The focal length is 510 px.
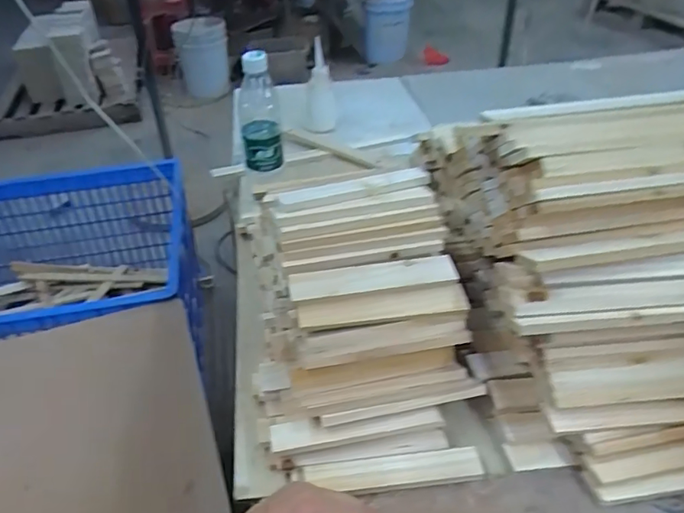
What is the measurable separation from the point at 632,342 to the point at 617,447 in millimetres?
92

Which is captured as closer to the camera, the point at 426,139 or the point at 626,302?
the point at 626,302

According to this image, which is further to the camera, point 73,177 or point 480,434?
point 73,177

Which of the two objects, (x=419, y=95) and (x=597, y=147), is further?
(x=419, y=95)

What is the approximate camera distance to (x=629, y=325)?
17.82 inches

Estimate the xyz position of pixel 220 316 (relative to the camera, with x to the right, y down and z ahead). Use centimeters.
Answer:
(-39.1, 19.3, 160.4)

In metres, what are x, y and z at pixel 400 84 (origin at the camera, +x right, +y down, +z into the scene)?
(0.143, -0.436, 1.316)

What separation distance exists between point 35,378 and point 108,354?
0.476ft

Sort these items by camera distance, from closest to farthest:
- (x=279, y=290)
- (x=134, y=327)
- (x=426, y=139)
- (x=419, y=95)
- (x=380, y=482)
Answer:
1. (x=380, y=482)
2. (x=279, y=290)
3. (x=426, y=139)
4. (x=134, y=327)
5. (x=419, y=95)

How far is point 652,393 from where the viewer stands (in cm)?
46.8

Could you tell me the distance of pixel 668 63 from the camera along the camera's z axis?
1.387 metres

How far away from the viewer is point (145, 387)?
978mm

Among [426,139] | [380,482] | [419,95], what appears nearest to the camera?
[380,482]

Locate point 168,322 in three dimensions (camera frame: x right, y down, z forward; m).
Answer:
(-0.357, 0.135, 1.019)

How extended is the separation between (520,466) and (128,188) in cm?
136.5

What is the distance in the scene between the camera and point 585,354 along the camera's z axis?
47.3 cm

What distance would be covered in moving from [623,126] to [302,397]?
385mm

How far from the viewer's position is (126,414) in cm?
95.7

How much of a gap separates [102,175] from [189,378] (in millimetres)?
790

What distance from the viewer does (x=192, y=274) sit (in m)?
1.598

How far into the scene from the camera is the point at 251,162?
751 mm

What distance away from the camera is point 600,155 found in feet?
1.533

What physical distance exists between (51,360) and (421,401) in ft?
2.719
